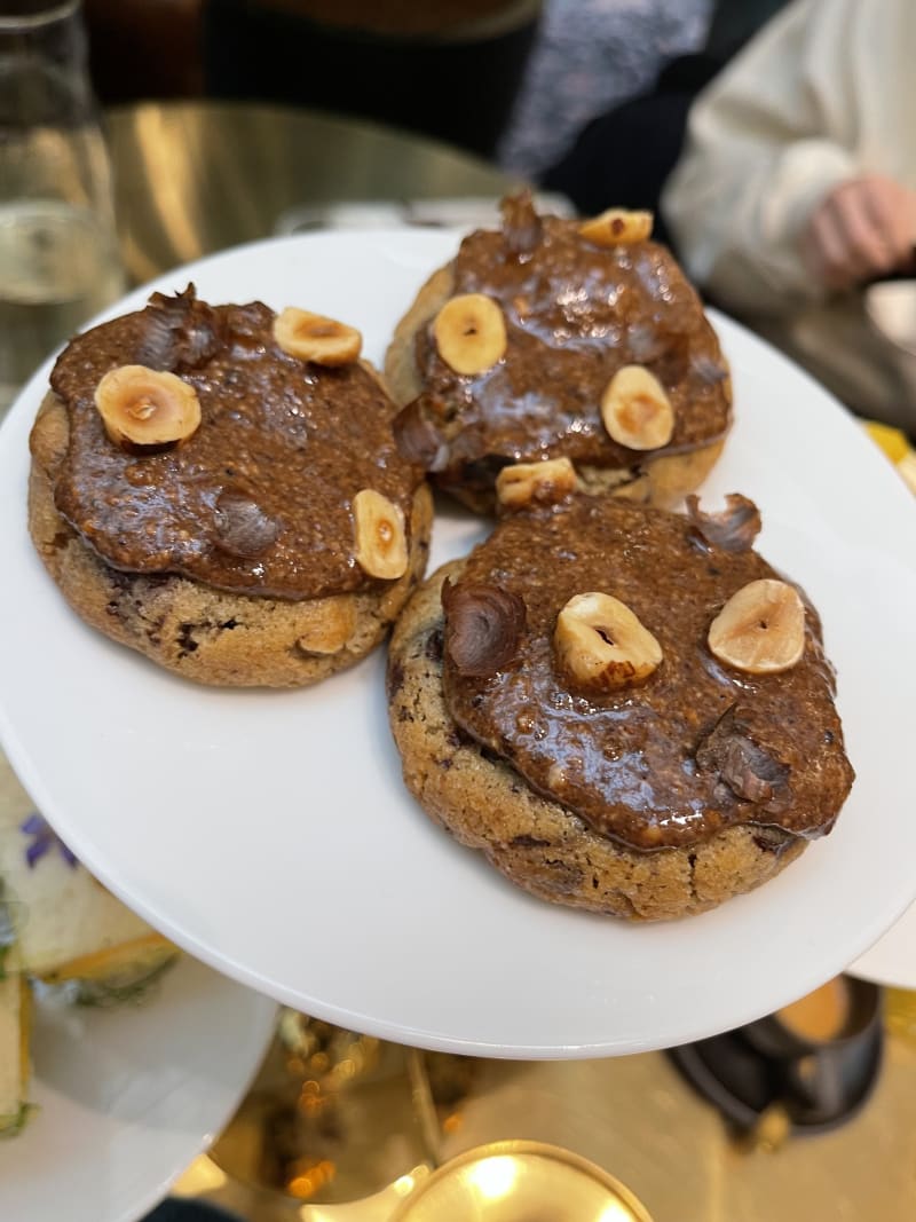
the brown nut piece at 603,643 distance from lens - 8 inches
depth reading for the chocolate glaze topping at 674,712 - 8 inches
depth of the cookie at 612,722 - 8 inches
